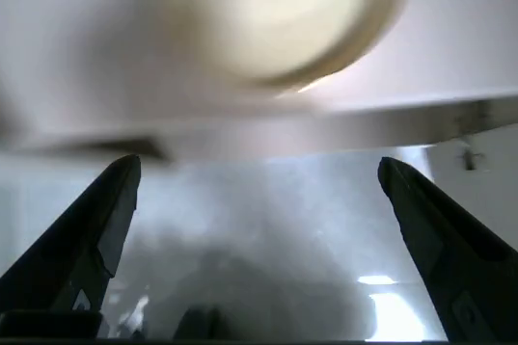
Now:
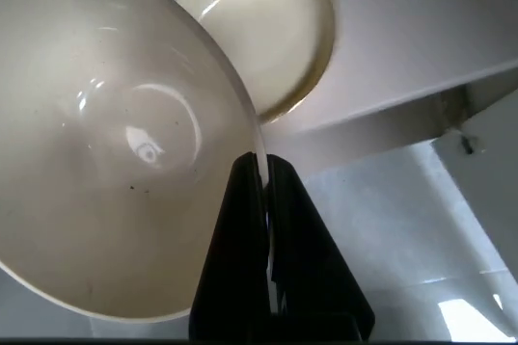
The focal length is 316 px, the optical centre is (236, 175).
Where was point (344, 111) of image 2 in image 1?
[376, 98]
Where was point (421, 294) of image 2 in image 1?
[372, 294]
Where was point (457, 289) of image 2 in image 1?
[406, 294]
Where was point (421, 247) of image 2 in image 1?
[383, 248]
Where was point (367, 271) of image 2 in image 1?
[325, 263]
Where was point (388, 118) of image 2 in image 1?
[388, 111]
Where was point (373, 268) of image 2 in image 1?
[332, 261]
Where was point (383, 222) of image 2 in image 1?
[352, 217]
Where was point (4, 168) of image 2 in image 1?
out of view
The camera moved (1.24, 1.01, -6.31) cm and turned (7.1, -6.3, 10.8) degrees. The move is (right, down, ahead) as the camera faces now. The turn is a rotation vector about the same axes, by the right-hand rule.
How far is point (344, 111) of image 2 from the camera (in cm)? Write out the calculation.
Match in image 1: (376, 98)
Lens distortion: small
Without the rotation = (376, 98) rotated by (-7.1, 6.3, -10.8) degrees = (401, 107)
Parallax in x = 401 − 344 = 57 px
Pixels from centre = 401 − 236 = 165 px
Depth = (focal length × move right − pixels from centre × move ahead) / parallax = (316 × 1.24 − 165 × (-6.31)) / 57 = (391.84 − (-1041.15)) / 57 = 1432.99 / 57 = 25.1 cm
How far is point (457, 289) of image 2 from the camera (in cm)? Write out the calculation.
Match in image 1: (406, 294)
Lens distortion: small
Without the rotation = (406, 294) rotated by (-7.1, 6.3, -10.8) degrees = (491, 309)
Parallax in x = 491 − 457 = 34 px
Pixels from centre = 491 − 236 = 255 px
Depth = (focal length × move right − pixels from centre × move ahead) / parallax = (316 × 1.24 − 255 × (-6.31)) / 34 = (391.84 − (-1609.05)) / 34 = 2000.89 / 34 = 58.8 cm
